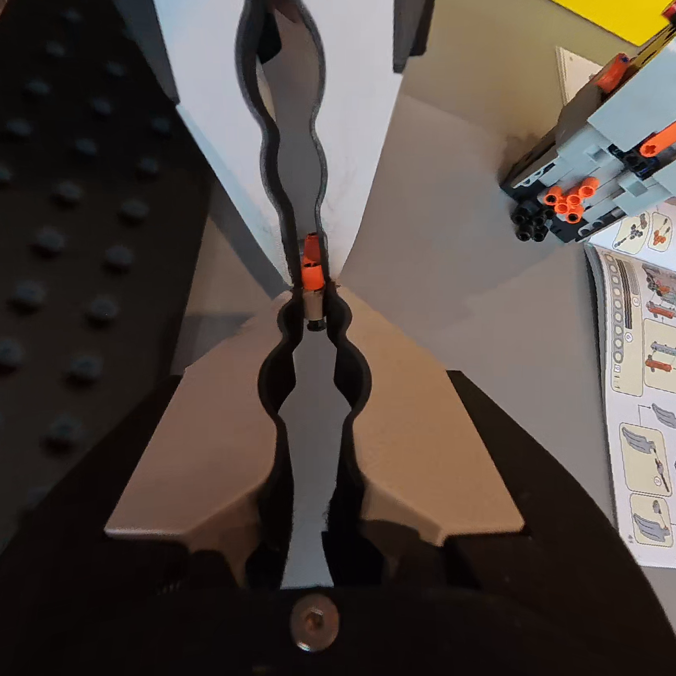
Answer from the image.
If I drew a straight line from the point at (532, 458) to the point at (333, 560), how long would it be in millimetres? Use a full sentence. -> From the point at (532, 458) to the point at (333, 560) it is 122 millimetres.
Is the point at (400, 139) or the point at (66, 557) the nearer one? Use a full sentence. -> For the point at (400, 139) versus the point at (66, 557), closer to the camera is the point at (66, 557).
distance from camera to the point at (483, 511) in millimetres? Use a full sentence. -> Relative to the camera, the point at (483, 511) sits at a depth of 68 millimetres.
Taking 300 millimetres as the threshold, is the point at (333, 560) beyond it from the camera? Return a boolean. -> False
Is the point at (150, 112) more remote from the camera than the point at (532, 458)? Return a boolean. -> True
Camera-to-point at (335, 128) range in millimetres? Use a full sentence. -> The point at (335, 128) lies at roughly 116 millimetres from the camera.
